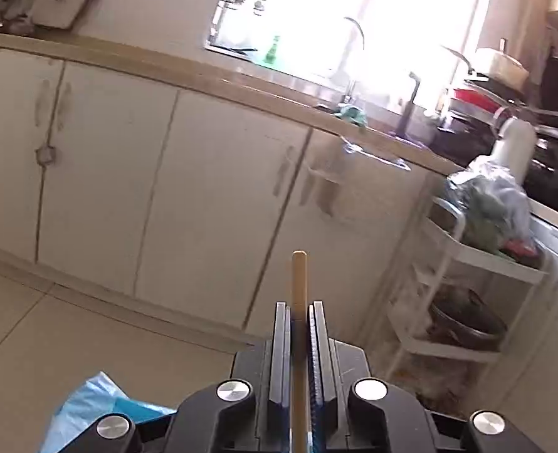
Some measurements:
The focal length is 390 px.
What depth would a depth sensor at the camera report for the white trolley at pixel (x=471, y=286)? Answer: Close to 1.117 meters.
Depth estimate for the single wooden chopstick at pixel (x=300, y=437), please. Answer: It's 0.108 meters away.
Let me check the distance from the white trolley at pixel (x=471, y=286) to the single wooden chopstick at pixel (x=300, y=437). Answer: I'd say 1.184 meters.
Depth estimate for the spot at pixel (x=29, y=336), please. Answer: Roughly 0.911 meters from the viewpoint.
